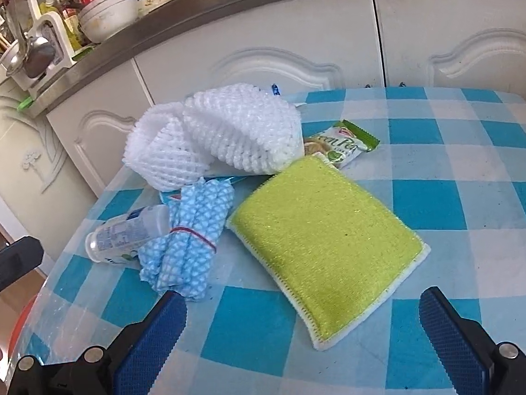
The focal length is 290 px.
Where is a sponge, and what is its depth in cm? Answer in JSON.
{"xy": [327, 245], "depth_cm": 17.1}
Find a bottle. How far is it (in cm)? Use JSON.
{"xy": [127, 233], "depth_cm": 20.0}
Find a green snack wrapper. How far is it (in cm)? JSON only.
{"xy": [343, 143], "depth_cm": 25.1}
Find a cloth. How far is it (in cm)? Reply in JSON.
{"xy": [185, 240], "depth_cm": 18.5}
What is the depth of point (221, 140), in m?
0.21
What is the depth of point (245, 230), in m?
0.20
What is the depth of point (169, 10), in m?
0.31
